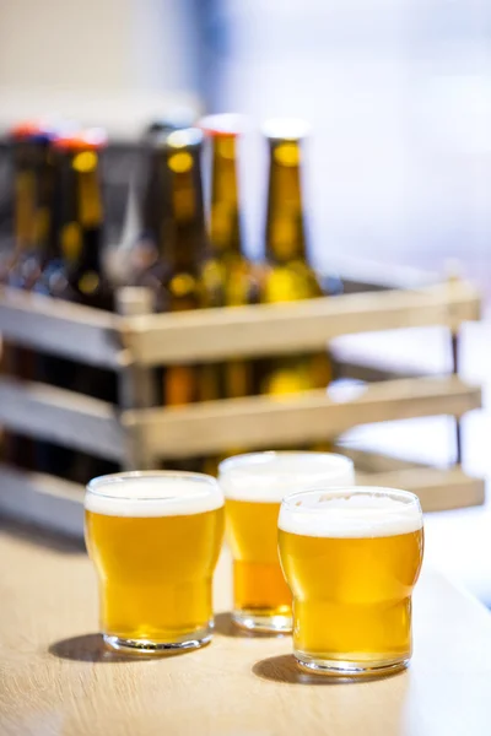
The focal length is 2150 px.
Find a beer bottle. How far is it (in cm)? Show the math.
Position in the image: (80, 279)
Endpoints: (77, 480), (82, 131)
Size in pixels = sqrt((82 - 77)**2 + (480 - 131)**2) = 349 px
Actual size ~ 22.9 cm
Distance = focal length * actual size / size in pixels = 2150 * 22.9 / 349 = 141.1 cm
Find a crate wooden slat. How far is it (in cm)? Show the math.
Position in the image: (292, 324)
Endpoints: (125, 344), (479, 299)
Size in pixels = sqrt((479 - 125)**2 + (344 - 299)**2) = 357 px
Actual size ~ 21.7 cm
Distance = focal length * actual size / size in pixels = 2150 * 21.7 / 357 = 130.7 cm
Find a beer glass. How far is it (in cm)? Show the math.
Position in the image: (350, 575)
Endpoints: (350, 490), (350, 676)
Size in pixels = 676 - 490 = 186 px
Actual size ~ 8.5 cm
Distance = focal length * actual size / size in pixels = 2150 * 8.5 / 186 = 98.3 cm
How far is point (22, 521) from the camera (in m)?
1.356
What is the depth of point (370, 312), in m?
1.334
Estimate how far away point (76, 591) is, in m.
1.160
